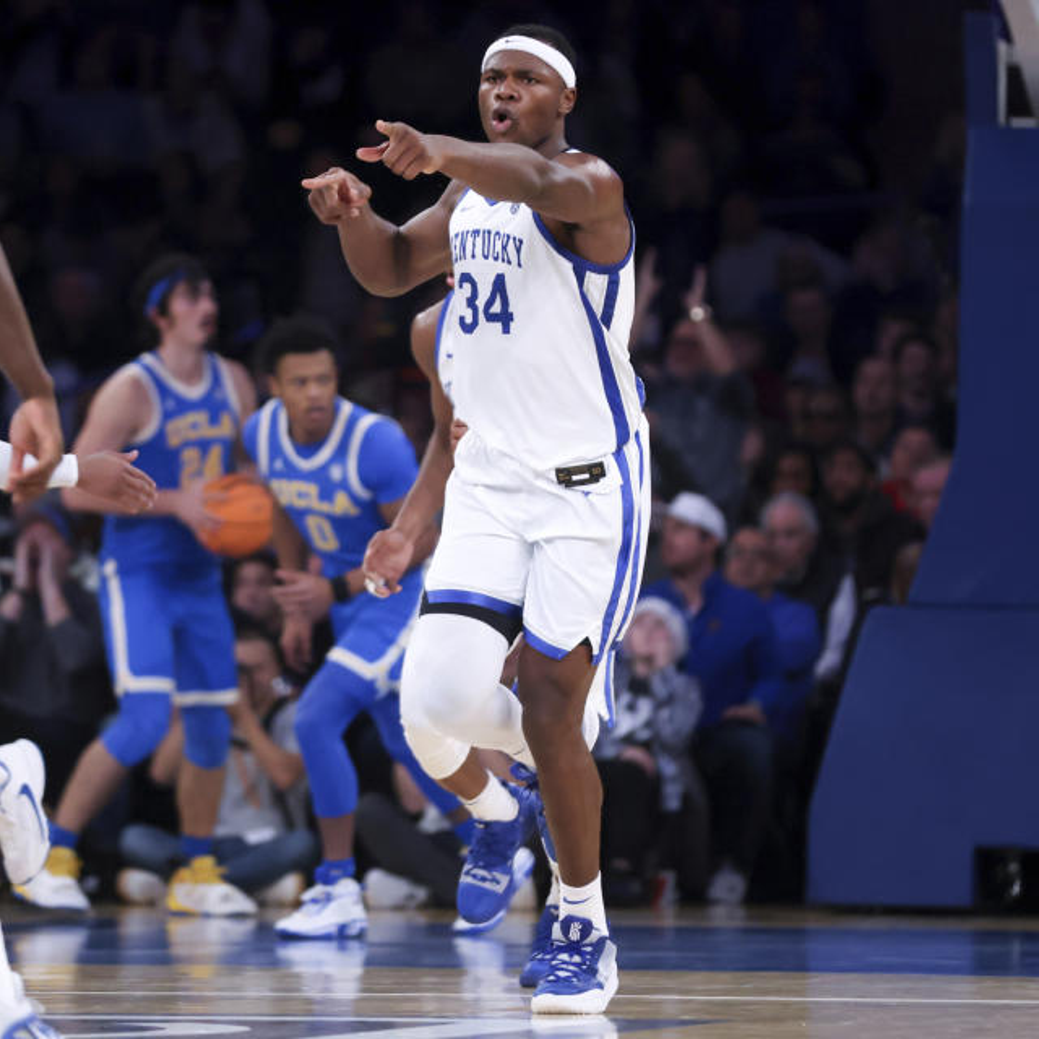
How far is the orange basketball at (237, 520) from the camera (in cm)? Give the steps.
Opposite edges: (237, 472), (237, 558)
True size ≈ 35.1 cm
Apparent size = 558 - 472 = 86 px
Focal length ≈ 4640 px
Distance from the camera = focal length · true size / apparent size = 4640 · 35.1 / 86 = 1893.8 cm
